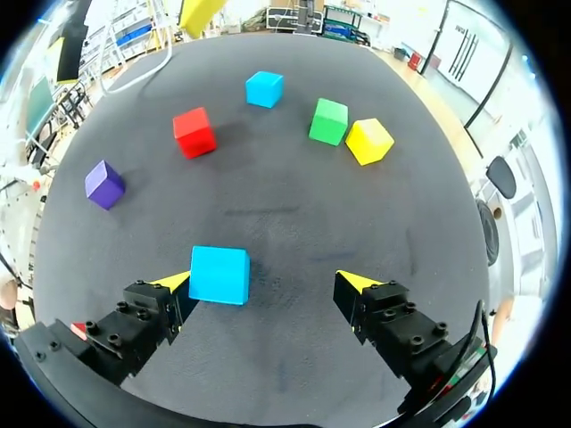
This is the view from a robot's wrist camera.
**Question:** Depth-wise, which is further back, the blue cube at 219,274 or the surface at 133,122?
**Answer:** The surface at 133,122.

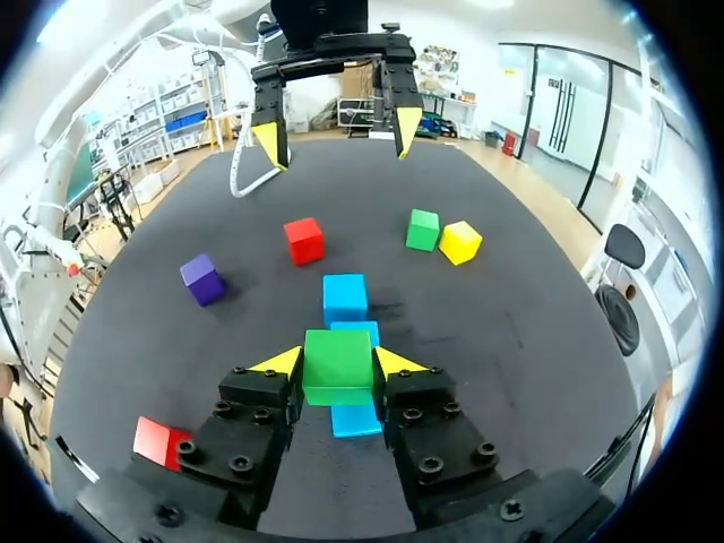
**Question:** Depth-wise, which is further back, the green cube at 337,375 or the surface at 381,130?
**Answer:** The surface at 381,130.

